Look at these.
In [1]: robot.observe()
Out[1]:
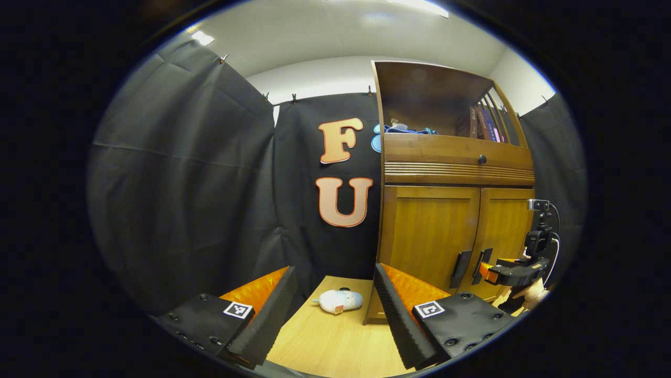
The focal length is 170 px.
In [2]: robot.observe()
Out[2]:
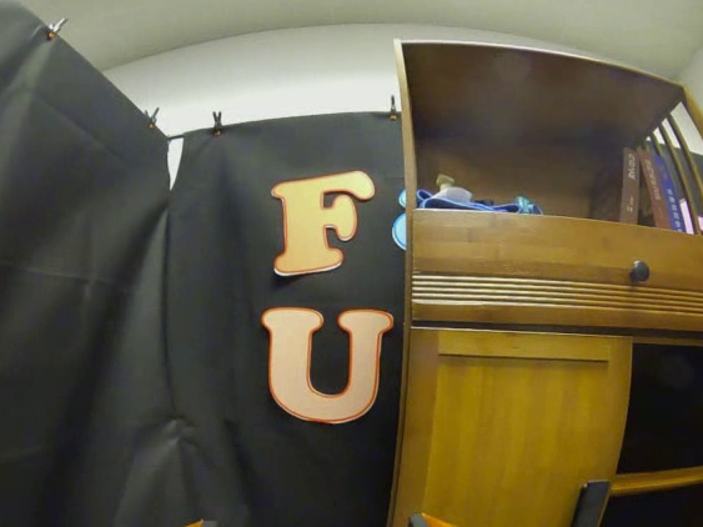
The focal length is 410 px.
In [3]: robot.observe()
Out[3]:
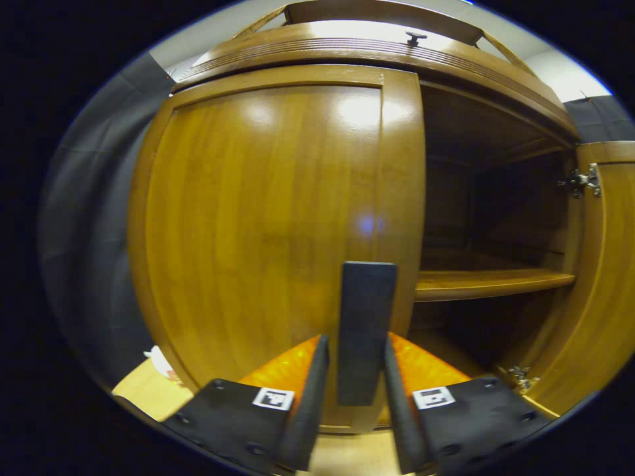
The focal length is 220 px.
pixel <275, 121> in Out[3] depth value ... 142mm
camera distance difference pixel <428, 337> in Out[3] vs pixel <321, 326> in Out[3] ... 270mm
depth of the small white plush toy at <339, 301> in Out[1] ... 535mm
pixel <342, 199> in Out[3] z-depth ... 147mm
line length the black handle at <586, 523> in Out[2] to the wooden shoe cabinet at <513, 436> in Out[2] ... 173mm
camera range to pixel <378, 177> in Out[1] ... 898mm
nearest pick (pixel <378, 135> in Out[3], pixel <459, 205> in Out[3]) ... pixel <378, 135> in Out[3]
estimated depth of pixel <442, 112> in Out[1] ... 686mm
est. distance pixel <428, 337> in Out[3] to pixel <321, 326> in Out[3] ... 440mm
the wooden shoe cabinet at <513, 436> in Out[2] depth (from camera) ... 395mm
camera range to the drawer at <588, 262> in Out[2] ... 428mm
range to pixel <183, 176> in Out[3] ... 152mm
